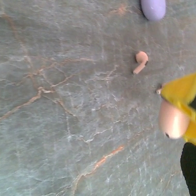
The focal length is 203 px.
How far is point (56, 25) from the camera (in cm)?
18.1
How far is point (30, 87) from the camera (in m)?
0.161
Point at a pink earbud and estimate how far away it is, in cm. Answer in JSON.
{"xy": [140, 61], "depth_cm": 26.6}
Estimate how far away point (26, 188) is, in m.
0.154
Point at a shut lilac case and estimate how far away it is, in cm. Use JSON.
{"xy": [153, 3], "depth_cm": 27.4}
